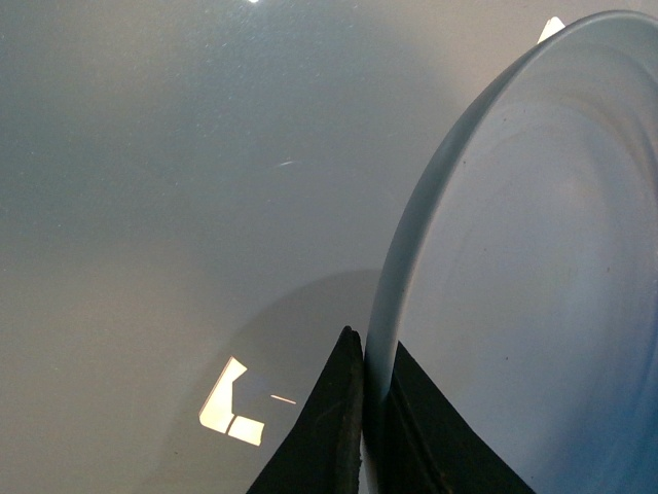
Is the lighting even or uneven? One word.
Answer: Uneven
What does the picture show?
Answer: A dark two-fingered gripper holds the rim of a pale, round plate-like dish above a smooth grey surface with bright reflections.
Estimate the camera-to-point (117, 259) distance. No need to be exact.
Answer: 182 mm
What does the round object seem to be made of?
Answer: Smooth plastic or ceramic
